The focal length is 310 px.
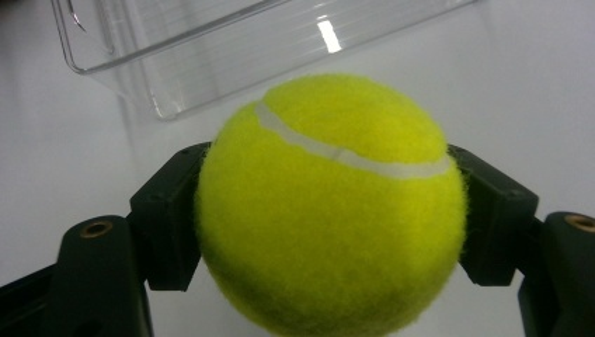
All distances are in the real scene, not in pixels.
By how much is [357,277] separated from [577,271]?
39mm

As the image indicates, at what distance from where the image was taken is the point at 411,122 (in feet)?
0.230

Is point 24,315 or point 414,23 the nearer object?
point 24,315

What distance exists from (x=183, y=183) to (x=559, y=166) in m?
0.227

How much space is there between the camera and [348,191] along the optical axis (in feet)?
0.207

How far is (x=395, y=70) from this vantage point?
21.2cm

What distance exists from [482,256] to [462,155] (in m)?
0.030

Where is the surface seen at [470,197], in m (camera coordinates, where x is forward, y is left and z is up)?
(0.081, -0.047, -0.008)

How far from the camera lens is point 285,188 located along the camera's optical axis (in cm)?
6.4

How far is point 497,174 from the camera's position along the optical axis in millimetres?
80

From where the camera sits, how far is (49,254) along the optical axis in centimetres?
20.7

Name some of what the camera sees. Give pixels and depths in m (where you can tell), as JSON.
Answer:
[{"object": "white table", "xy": [519, 90], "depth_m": 0.202}, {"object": "yellow tennis ball", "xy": [330, 211], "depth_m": 0.062}, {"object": "clear plastic tray", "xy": [232, 42]}]

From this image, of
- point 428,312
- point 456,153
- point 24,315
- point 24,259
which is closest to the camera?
point 24,315

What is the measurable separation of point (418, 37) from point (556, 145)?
0.374 ft

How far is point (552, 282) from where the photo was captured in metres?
0.061

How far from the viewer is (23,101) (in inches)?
9.01

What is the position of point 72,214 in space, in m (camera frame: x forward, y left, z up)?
(0.211, 0.157, -0.032)

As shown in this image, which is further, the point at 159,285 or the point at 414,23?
the point at 414,23
